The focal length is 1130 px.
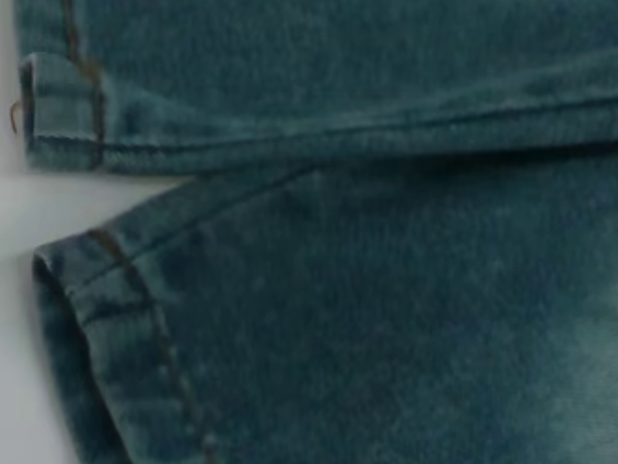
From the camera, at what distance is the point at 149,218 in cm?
24.9

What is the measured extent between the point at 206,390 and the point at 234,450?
14 millimetres

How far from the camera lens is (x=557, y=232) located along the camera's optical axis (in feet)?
0.845

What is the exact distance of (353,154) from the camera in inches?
9.82

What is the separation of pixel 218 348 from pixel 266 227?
3.0cm

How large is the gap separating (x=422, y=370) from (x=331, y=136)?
54 mm

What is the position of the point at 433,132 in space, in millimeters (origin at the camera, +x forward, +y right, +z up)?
(250, 26, 21)

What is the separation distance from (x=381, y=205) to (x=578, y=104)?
4.6 centimetres

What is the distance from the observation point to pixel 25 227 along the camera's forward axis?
0.831ft

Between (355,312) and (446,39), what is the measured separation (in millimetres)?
76

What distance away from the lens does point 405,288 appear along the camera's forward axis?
0.816ft

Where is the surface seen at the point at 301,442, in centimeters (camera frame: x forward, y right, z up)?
(23.5, -0.1, -4.4)

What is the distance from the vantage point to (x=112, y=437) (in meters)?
0.236

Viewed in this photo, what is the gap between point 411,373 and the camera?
242 millimetres

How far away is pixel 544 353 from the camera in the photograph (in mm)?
250

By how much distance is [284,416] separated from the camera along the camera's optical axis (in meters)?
0.237

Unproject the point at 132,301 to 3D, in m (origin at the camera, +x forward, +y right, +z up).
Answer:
(0.238, -0.037, -0.015)
